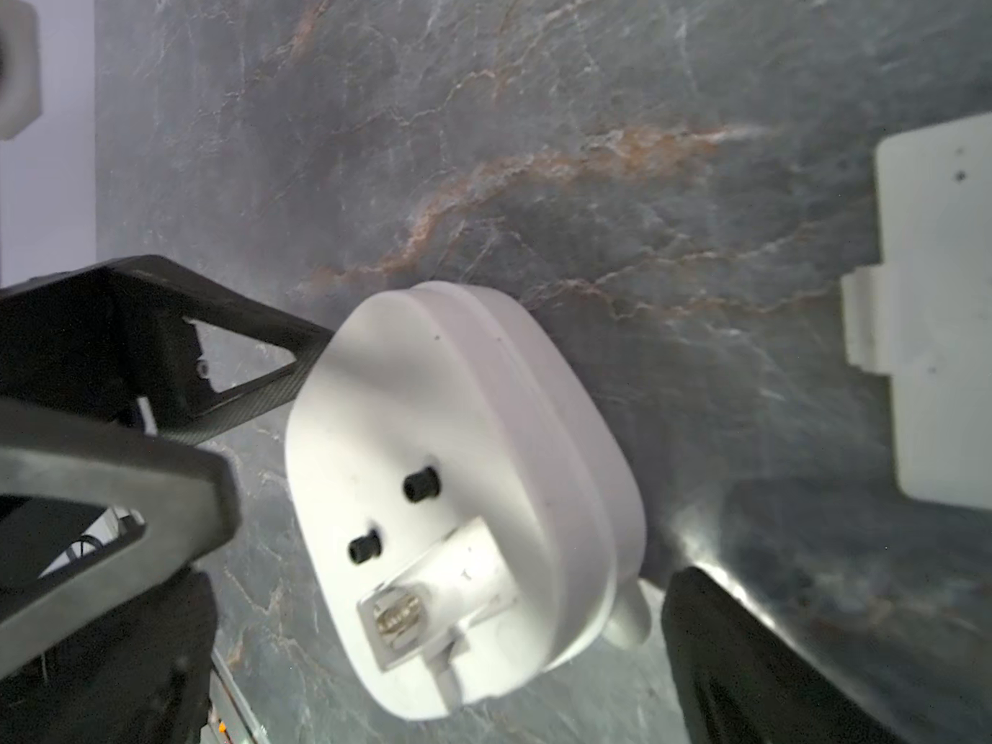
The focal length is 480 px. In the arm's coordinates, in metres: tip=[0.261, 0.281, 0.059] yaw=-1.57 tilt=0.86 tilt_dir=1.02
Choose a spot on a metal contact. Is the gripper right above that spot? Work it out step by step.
Metal contact: pixel (398, 614)
Where the gripper would land: (470, 578)
Offset right in the image: about -0.017 m
Offset up in the image: about -0.013 m
Image right, in the arm's axes = (cos(yaw), sin(yaw)) = (cos(-1.57), sin(-1.57)) = (0.001, -1.000)
Image up, in the arm's axes = (-sin(yaw), cos(yaw)) = (1.000, 0.001)
Move = offset right * image right + offset up * image up = -0.017 * (0.001, -1.000) + (-0.013) * (1.000, 0.001) = (-0.013, 0.017) m
Target = tip + move = (0.261, 0.281) + (-0.013, 0.017) = (0.248, 0.298) m
Distance to move = sqrt((-0.013)^2 + 0.017^2) = 0.021 m
Lined up (within 0.02 m)? 0.021 >= 0.02, so no
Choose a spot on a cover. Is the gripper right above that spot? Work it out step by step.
Cover: pixel (951, 315)
Where the gripper would land: (470, 578)
Offset right in the image: about 0.069 m
Offset up in the image: about 0.054 m
Image right, in the arm's axes = (cos(yaw), sin(yaw)) = (cos(-1.57), sin(-1.57)) = (0.001, -1.000)
Image up, in the arm's axes = (-sin(yaw), cos(yaw)) = (1.000, 0.001)
Move = offset right * image right + offset up * image up = 0.069 * (0.001, -1.000) + 0.054 * (1.000, 0.001) = (0.054, -0.069) m
Target = tip + move = (0.261, 0.281) + (0.054, -0.069) = (0.315, 0.212) m
Distance to move = sqrt(0.054^2 + (-0.069)^2) = 0.088 m
Lined up (within 0.02 m)? 0.088 >= 0.02, so no
